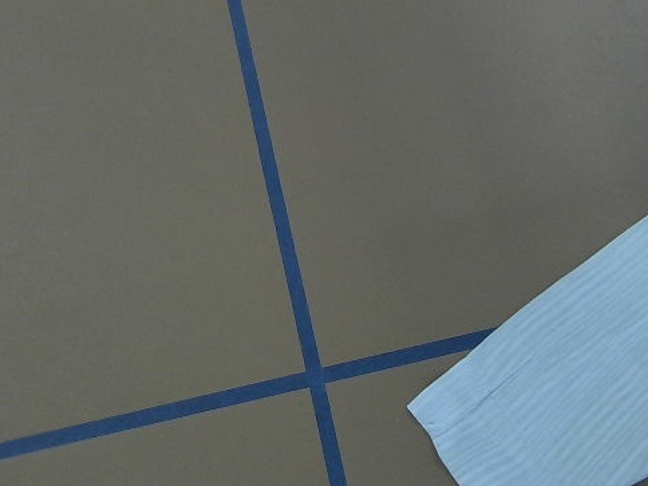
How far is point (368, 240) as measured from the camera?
408mm

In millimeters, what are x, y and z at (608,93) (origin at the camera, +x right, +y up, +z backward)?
(199, 105, -432)

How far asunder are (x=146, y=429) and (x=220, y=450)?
0.155ft

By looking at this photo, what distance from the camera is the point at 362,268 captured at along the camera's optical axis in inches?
15.86

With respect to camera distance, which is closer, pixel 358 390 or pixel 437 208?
pixel 358 390

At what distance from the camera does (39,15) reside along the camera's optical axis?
46.2cm

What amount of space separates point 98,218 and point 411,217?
0.208 m

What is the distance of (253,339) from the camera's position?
39.2 centimetres

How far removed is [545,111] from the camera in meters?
0.429

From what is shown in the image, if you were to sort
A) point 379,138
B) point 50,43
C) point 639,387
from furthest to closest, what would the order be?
point 50,43 > point 379,138 > point 639,387

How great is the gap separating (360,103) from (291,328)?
0.164 meters

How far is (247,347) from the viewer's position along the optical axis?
15.40 inches

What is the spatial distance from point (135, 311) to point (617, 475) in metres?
0.311

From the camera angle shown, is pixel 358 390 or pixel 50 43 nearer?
pixel 358 390

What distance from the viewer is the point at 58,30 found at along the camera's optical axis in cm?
45.8

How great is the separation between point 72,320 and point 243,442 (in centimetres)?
13.4

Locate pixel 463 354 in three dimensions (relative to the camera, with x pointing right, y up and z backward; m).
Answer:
(0.087, -0.070, -0.387)

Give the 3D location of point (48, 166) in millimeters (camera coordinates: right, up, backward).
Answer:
(-187, 52, -429)

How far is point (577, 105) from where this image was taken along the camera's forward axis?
0.430 meters

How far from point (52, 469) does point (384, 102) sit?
0.317 m

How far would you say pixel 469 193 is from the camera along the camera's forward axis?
0.415 m

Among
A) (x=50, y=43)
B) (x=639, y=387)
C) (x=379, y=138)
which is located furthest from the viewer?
(x=50, y=43)
